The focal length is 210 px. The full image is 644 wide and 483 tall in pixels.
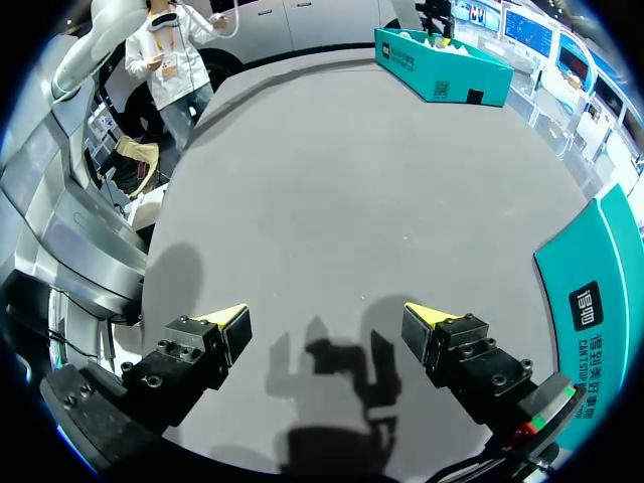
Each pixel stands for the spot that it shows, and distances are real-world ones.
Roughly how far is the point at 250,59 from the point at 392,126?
2491 millimetres

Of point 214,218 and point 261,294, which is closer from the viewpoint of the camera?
point 261,294

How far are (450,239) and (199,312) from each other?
1.095ft

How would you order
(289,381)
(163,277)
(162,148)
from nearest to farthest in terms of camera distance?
(289,381) → (163,277) → (162,148)

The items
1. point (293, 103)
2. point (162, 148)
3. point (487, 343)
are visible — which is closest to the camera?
point (487, 343)

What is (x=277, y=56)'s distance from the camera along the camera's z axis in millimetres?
1825

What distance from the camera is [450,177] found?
11.05 inches

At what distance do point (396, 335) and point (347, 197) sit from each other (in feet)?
0.603

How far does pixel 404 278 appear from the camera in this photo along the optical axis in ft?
0.728

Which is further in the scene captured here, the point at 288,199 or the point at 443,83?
the point at 443,83

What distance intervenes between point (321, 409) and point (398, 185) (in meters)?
0.295

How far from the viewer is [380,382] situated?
170 mm

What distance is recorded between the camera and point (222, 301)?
23.5 centimetres

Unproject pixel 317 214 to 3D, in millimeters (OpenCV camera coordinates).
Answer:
(-12, -22, 278)

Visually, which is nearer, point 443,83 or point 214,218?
point 214,218

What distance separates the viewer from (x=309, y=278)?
237 mm

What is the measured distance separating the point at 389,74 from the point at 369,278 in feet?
1.991

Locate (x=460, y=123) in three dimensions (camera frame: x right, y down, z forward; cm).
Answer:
(28.7, -23.2, 34.8)

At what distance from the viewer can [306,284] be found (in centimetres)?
23.4

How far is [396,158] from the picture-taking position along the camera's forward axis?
0.311 meters

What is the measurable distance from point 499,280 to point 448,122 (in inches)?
13.01

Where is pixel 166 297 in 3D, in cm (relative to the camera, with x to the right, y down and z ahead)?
(-24.1, 9.9, 24.5)

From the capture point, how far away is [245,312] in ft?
0.323
